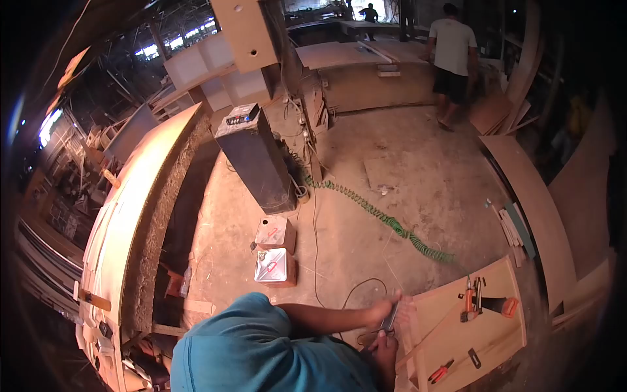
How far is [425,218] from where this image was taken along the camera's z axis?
57.41 inches

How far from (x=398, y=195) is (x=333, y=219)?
1.964 ft

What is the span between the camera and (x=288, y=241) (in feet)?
4.704

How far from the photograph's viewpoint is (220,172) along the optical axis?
213.8 centimetres

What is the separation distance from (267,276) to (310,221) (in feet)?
2.009

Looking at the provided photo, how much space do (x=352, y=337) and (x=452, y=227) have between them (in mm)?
1142

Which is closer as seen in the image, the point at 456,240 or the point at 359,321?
the point at 359,321

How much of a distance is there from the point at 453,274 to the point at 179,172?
94.43 inches

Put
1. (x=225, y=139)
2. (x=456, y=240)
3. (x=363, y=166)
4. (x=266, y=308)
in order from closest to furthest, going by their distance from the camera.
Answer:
(x=266, y=308) < (x=225, y=139) < (x=456, y=240) < (x=363, y=166)

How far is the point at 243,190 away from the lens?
6.452ft

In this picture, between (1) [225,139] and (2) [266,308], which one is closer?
(2) [266,308]

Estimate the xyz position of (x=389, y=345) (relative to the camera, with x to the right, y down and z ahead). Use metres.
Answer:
(0.187, 0.373, 0.391)

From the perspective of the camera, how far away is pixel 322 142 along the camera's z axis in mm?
2139

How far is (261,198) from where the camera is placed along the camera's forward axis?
156.1 centimetres

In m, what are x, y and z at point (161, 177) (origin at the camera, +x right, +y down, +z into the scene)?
(-1.219, -0.183, 1.222)

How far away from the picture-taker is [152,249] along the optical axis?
3.439 feet

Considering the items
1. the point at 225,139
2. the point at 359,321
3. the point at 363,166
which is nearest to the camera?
the point at 359,321

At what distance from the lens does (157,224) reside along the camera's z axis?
45.29 inches

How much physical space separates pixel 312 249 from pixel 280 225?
324 millimetres

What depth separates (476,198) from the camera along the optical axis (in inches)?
57.90

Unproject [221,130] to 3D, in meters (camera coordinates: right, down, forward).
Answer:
(-0.581, -0.426, 1.074)

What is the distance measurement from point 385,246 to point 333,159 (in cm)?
100.9
